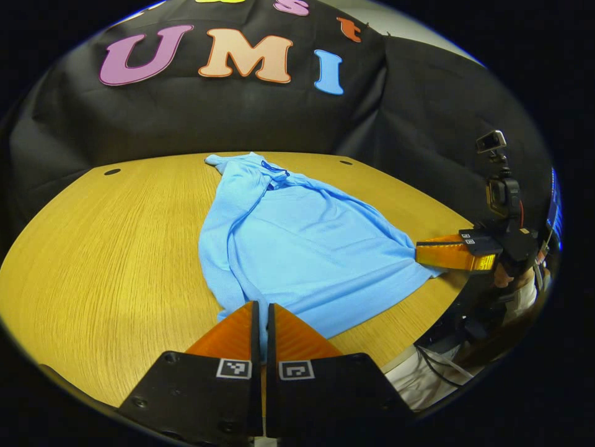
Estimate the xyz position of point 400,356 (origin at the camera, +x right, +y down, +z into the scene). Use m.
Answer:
(0.098, 0.128, 0.118)

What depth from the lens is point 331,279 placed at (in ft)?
0.621

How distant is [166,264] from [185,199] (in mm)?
163

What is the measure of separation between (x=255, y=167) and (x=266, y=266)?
0.268 metres

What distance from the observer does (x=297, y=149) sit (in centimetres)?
75.7

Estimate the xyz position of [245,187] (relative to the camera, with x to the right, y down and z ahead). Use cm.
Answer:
(-8.6, -6.9, 31.7)

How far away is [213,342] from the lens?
0.080 metres

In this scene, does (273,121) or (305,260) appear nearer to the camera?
(305,260)

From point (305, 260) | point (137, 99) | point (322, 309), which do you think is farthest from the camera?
point (137, 99)

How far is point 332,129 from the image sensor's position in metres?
0.770

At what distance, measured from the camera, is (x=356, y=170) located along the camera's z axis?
640 millimetres

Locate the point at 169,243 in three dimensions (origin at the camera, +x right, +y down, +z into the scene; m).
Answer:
(-0.148, 0.026, 0.195)

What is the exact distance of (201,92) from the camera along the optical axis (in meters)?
0.441

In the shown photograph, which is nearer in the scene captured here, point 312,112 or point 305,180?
point 305,180

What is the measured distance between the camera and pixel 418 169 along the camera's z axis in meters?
0.731

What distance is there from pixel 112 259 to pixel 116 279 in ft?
0.122

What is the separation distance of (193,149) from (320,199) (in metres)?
0.496

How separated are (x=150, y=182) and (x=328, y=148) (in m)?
0.729

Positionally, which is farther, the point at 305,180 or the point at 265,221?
the point at 305,180

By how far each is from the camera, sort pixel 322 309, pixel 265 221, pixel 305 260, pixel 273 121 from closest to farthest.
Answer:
1. pixel 322 309
2. pixel 305 260
3. pixel 265 221
4. pixel 273 121

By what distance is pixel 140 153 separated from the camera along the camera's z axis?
46.0 cm

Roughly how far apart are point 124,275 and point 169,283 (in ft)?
0.179

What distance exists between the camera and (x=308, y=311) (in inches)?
6.01
